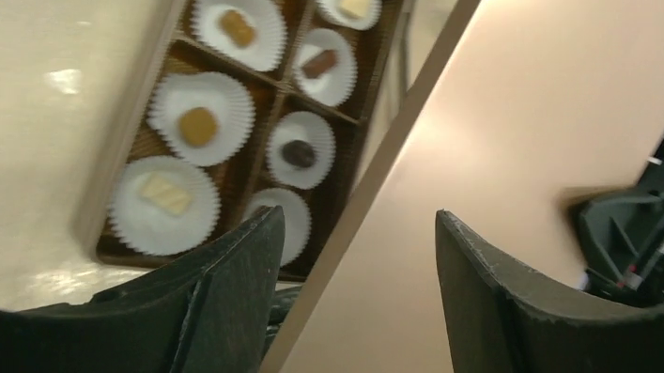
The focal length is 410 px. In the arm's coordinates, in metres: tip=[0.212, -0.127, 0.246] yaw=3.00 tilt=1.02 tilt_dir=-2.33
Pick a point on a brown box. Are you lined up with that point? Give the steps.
Brown box: at (144, 90)
Spot straight below the gripper: (170, 165)
Offset right in the image ≈ -0.024 m
Offset up in the image ≈ 0.052 m
Image right, in the arm's axes = (cos(yaw), sin(yaw)) = (cos(3.00), sin(3.00)) = (-0.990, 0.141)
Image up, in the arm's axes = (-sin(yaw), cos(yaw)) = (-0.141, -0.990)
Move = offset right · image right + offset up · image up = -0.024 · (-0.990, 0.141) + 0.052 · (-0.141, -0.990) = (0.016, -0.055) m
Goal = tip + move = (0.212, -0.127) + (0.016, -0.055) = (0.228, -0.182) m
Length of the move = √(0.016² + (-0.055)²) = 0.057 m
Lined up (within 0.02 m)? 0.057 ≥ 0.02, so no
